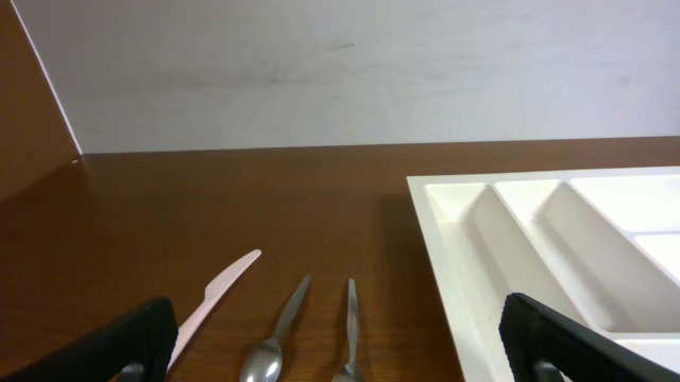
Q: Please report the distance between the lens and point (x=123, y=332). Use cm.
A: 7.4 cm
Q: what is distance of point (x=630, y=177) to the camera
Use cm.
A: 37.9 cm
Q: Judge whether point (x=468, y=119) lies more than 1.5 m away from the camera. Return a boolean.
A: False
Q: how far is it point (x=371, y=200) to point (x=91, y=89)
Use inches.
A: 20.9 in
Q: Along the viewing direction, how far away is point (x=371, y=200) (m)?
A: 0.463 m
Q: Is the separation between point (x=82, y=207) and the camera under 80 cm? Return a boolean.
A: True
